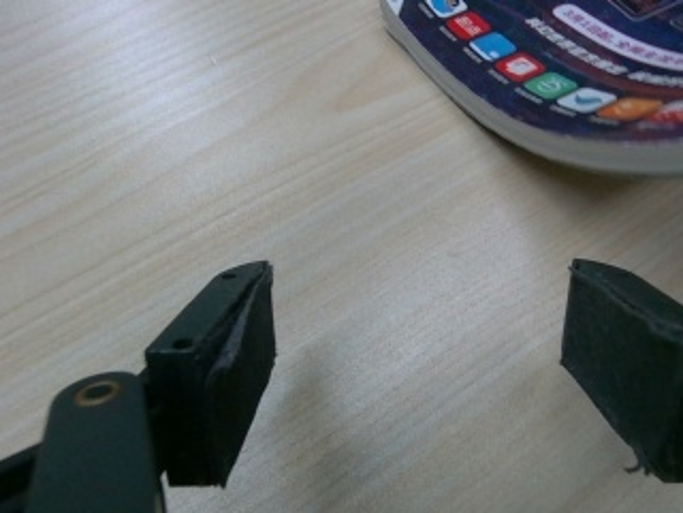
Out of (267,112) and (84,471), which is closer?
(84,471)

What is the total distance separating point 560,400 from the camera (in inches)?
4.28

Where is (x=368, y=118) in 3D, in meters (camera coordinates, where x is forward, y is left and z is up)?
(0.161, -0.010, 0.048)

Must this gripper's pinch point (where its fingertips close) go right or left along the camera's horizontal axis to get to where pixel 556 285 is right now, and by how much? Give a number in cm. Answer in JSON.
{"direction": "right", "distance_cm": 3.9}

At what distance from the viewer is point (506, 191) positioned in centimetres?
14.0

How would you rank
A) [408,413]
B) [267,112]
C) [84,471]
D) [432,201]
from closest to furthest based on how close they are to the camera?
[84,471] → [408,413] → [432,201] → [267,112]

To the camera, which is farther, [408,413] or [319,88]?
[319,88]

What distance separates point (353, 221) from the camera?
0.141 metres

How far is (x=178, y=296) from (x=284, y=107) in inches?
3.02

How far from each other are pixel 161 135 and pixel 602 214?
5.86 inches

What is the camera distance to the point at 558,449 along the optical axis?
0.341 ft

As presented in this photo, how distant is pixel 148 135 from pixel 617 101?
0.156 metres

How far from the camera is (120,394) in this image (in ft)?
0.218

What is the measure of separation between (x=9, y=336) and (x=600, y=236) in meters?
0.170

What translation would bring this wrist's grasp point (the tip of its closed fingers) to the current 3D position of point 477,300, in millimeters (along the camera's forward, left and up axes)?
(13, -17, -6)

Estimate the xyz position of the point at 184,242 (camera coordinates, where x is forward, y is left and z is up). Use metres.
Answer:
(0.144, 0.047, 0.004)

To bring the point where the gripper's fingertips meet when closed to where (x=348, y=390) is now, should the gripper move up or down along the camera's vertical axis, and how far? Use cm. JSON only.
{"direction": "down", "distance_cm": 2.7}

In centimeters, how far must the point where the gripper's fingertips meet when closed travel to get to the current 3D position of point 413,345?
1.9

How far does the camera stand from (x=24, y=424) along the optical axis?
0.404 feet

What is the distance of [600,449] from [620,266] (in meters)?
0.051

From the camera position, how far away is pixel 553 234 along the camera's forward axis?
13.1cm

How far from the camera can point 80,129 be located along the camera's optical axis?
174mm

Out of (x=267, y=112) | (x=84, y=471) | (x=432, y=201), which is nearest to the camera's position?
(x=84, y=471)

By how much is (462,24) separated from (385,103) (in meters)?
0.045

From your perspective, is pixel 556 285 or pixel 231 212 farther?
pixel 231 212

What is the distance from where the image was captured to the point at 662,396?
6.4 centimetres

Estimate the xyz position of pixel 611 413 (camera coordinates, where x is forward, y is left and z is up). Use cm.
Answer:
(7.7, -4.7, -2.8)
